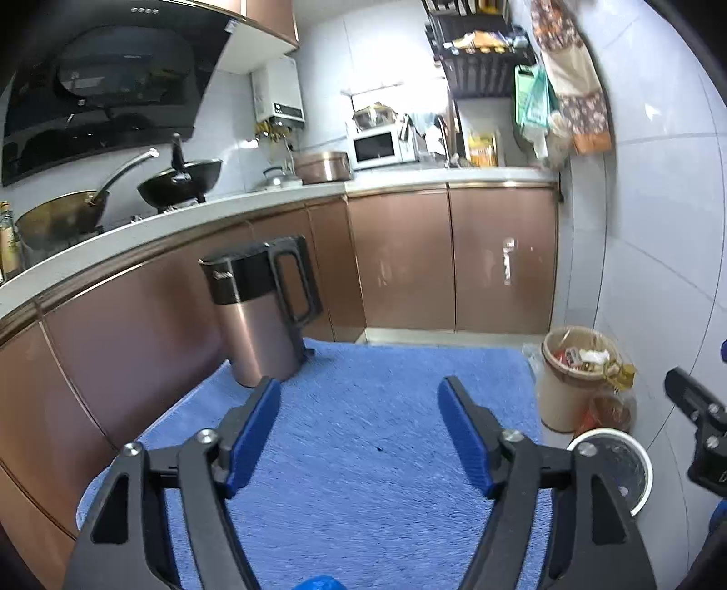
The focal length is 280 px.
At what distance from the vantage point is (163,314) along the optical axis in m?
0.468

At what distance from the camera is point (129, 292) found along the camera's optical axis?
0.392m

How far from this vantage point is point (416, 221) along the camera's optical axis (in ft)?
3.621

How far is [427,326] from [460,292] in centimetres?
23.3

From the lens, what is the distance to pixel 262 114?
1251 mm

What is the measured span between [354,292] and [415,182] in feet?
1.856

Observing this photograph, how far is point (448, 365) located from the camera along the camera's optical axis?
1.476 feet

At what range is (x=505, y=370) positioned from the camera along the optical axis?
40.1 centimetres

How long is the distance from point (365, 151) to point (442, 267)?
0.939 metres

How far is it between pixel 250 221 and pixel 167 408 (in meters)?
0.511

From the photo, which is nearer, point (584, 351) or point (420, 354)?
point (420, 354)

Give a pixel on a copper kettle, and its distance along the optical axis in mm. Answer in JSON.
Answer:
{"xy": [261, 317], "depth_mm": 444}

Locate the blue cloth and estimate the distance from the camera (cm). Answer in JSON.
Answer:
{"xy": [363, 453], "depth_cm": 31.2}

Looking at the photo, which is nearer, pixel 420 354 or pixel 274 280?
pixel 274 280

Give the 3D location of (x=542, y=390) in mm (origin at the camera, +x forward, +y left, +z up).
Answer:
(739, -600, -277)

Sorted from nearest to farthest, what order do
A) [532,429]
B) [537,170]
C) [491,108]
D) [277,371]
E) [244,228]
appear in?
[532,429] < [277,371] < [244,228] < [537,170] < [491,108]

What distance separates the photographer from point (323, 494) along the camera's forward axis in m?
0.259

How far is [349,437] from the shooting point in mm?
339

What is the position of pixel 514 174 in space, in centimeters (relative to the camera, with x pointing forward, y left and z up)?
(85.3, -58.5, 49.8)
